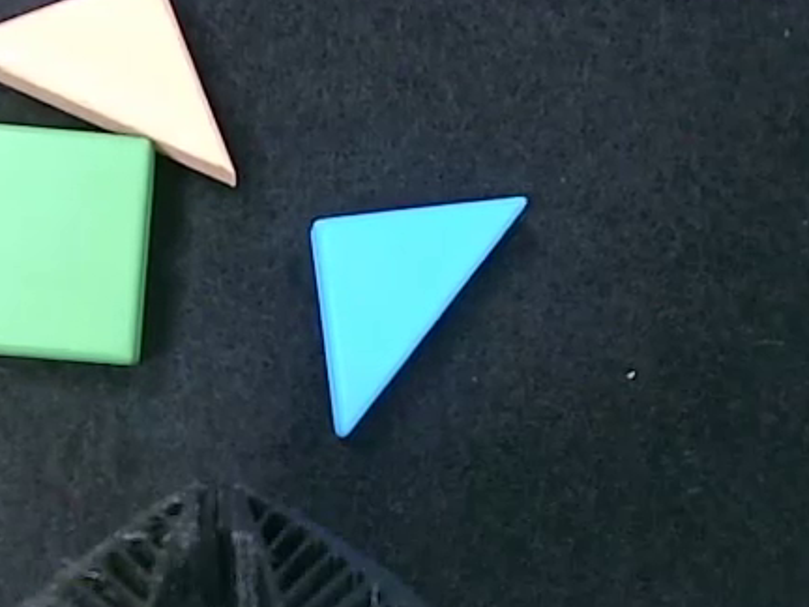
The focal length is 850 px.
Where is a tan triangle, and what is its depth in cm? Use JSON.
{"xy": [107, 66], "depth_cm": 13.7}
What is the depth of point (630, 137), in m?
0.144
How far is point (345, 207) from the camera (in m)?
0.142
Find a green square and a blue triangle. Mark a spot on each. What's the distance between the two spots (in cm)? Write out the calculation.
Green square: pixel (29, 242), depth ~ 13.5 cm
Blue triangle: pixel (403, 298), depth ~ 13.5 cm
Offset in the image plane ~ 6.0 cm
Depth offset = 13.5 - 13.5 = 0.0 cm
Distance = sqrt(offset in the image plane**2 + depth offset**2) = sqrt(6.0**2 + 0.0**2) = 6.0 cm
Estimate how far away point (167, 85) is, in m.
0.137
